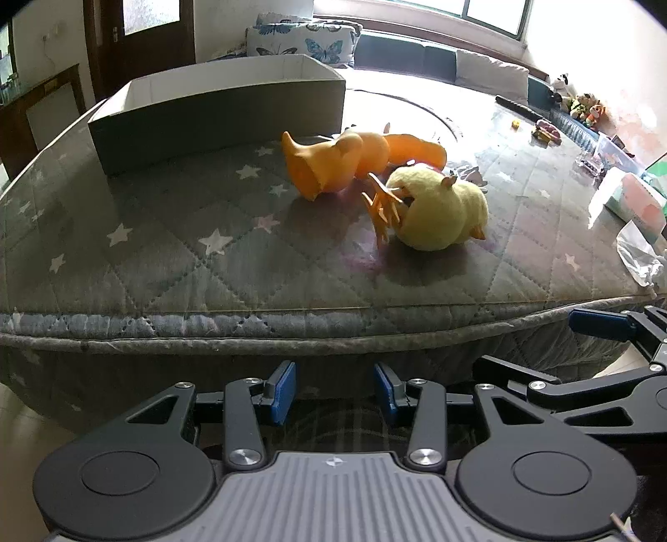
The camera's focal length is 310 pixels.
distance from camera to the open cardboard box at (216, 106)? (in cm) Round it. It may not be in the frame, in which case answer "skip". 24
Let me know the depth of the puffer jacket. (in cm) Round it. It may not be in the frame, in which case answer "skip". skip
At which pixel can you see a yellow plush chick, and how far away, in cm? It may not be in the frame, in which case answer "skip". (440, 217), 18 cm
